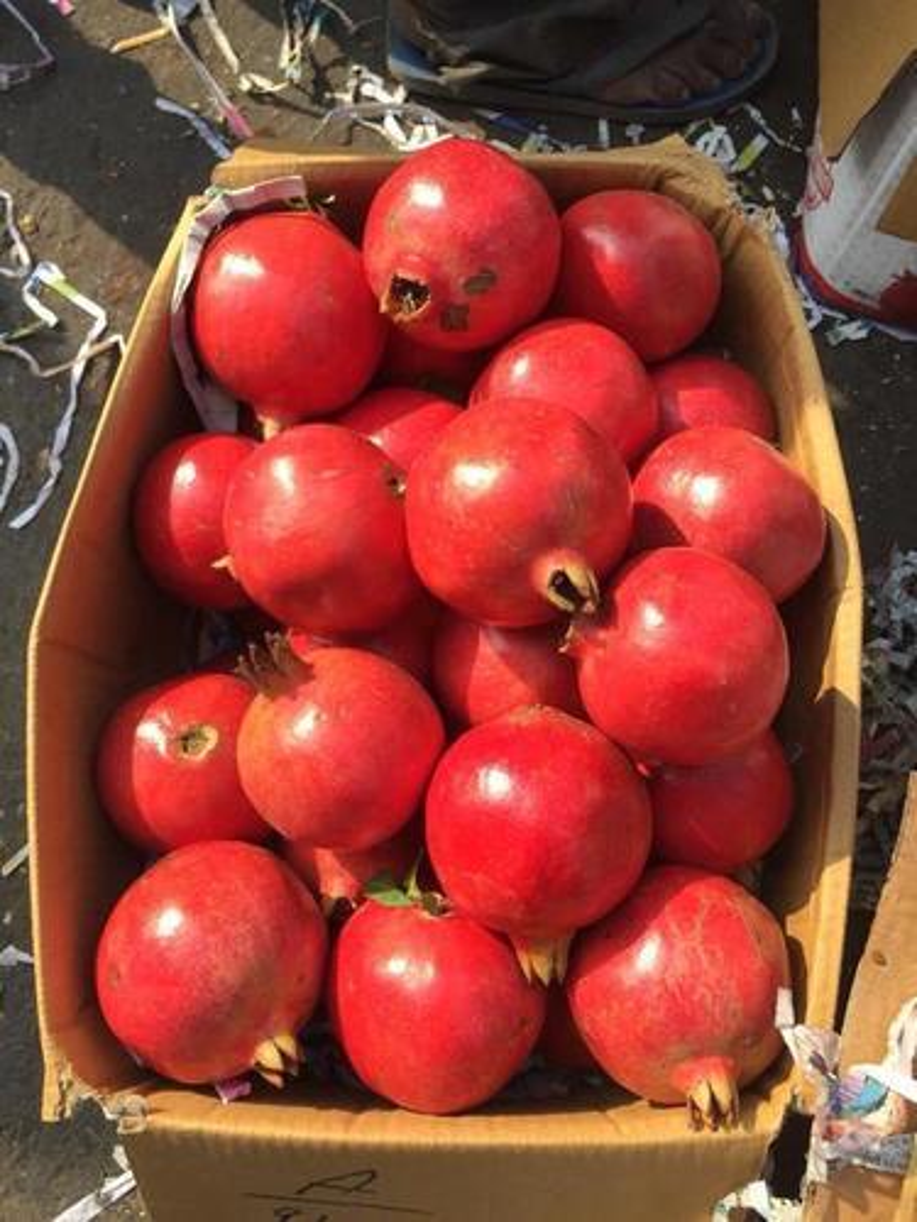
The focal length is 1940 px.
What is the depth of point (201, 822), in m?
0.809
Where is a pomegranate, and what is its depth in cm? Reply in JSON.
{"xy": [536, 829], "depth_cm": 73.4}
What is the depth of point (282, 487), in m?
0.784
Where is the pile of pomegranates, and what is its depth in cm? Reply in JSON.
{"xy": [463, 661], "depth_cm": 80.2}
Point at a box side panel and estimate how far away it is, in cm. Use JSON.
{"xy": [79, 692], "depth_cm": 83.5}
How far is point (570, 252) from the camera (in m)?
0.890
